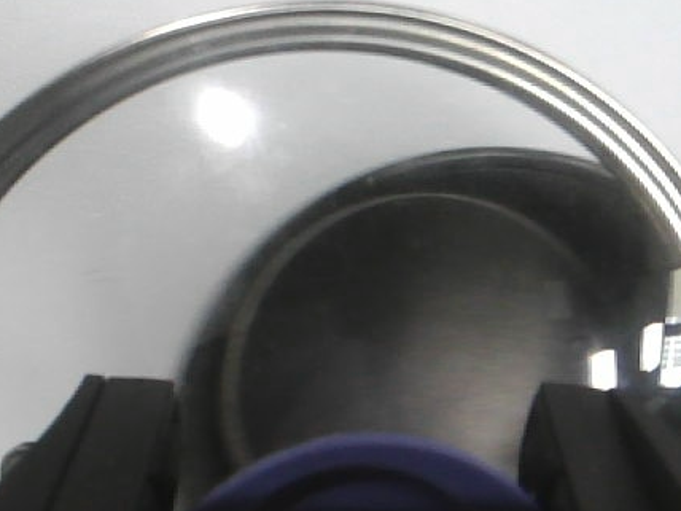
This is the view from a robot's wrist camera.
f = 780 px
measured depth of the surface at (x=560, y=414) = 10.8 centimeters
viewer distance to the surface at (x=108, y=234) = 26.4 centimeters
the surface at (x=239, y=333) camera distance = 26.8 centimeters
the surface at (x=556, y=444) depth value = 10.3 centimeters
